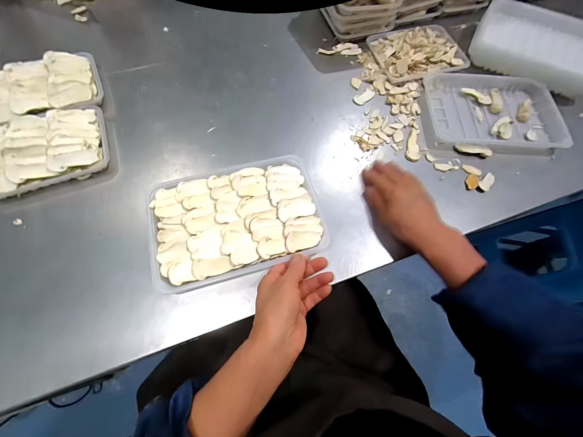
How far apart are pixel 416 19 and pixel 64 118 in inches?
28.22

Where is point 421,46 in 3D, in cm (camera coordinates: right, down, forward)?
(25.9, -34.3, 49.2)

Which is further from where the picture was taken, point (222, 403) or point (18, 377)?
point (18, 377)

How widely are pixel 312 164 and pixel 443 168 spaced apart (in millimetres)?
221

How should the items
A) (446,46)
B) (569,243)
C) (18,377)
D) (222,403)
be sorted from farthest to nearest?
(569,243) > (446,46) > (18,377) > (222,403)

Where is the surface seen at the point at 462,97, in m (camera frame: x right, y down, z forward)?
(0.326, -0.232, 0.472)

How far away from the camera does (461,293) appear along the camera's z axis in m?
0.291

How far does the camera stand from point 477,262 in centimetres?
29.8

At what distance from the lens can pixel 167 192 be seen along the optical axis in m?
0.355

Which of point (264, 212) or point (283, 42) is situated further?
point (283, 42)

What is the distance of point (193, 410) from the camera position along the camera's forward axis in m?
0.238

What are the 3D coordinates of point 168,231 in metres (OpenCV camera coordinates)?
(-0.163, 0.017, 0.327)

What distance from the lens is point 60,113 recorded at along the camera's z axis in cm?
39.5

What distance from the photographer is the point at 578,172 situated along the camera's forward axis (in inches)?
22.10

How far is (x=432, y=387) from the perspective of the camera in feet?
2.922

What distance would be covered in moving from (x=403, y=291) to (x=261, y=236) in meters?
0.894

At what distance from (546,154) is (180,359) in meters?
0.760

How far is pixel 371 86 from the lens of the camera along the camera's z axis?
48.3 cm

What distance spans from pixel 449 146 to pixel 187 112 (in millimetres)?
469

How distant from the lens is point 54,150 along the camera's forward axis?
36.3 centimetres

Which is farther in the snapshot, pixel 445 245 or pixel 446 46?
pixel 446 46

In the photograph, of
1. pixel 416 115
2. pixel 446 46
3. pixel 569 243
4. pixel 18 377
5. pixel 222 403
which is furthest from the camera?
pixel 569 243

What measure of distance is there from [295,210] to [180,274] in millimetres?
171
